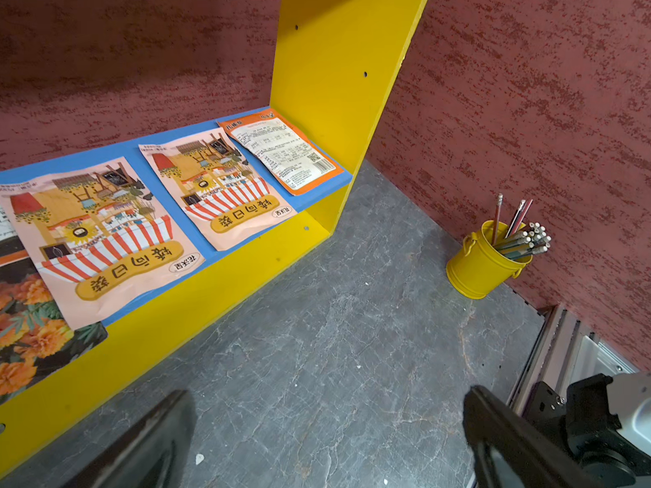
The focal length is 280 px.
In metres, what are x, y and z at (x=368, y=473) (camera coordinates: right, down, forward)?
(0.051, 0.257, 0.337)

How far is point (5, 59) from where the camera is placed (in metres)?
0.356

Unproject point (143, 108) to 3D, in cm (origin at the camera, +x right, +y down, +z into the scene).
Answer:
(-32.4, -22.6, 50.3)

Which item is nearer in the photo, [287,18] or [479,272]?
[287,18]

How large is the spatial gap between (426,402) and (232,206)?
0.368 metres

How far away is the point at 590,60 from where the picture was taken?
0.436 meters

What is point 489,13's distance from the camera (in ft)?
1.642

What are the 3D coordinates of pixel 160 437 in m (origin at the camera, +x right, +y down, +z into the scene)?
(-0.046, 0.050, 0.079)

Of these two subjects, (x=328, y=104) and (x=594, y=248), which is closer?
(x=328, y=104)

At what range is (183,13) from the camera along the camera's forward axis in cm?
44.9

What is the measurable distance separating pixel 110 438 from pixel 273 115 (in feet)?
1.481

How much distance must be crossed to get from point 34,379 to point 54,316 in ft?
0.144

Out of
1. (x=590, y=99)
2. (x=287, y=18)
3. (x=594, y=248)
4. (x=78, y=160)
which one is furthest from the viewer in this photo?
(x=594, y=248)

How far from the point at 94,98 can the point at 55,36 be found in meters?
0.084

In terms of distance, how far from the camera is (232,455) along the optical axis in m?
0.313

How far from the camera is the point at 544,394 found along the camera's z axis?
0.448m

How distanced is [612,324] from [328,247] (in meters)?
0.579

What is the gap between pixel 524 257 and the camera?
1.545 feet

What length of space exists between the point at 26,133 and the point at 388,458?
66.0 cm

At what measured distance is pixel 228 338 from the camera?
0.386 meters

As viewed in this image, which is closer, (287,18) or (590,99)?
(287,18)

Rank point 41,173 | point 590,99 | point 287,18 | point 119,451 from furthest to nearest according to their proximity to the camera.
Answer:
point 590,99 → point 287,18 → point 41,173 → point 119,451

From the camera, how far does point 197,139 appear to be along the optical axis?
15.01 inches
